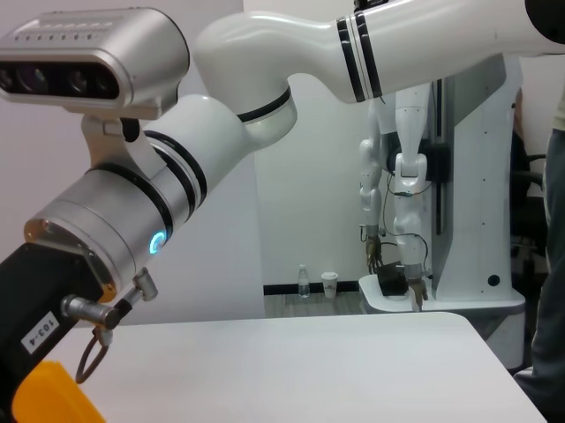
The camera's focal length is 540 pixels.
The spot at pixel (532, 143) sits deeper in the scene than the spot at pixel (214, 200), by 2.06m.
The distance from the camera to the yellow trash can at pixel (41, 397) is 0.37m.
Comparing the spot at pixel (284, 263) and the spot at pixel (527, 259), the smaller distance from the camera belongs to the spot at pixel (527, 259).
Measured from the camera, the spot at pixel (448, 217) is 1.99m away.
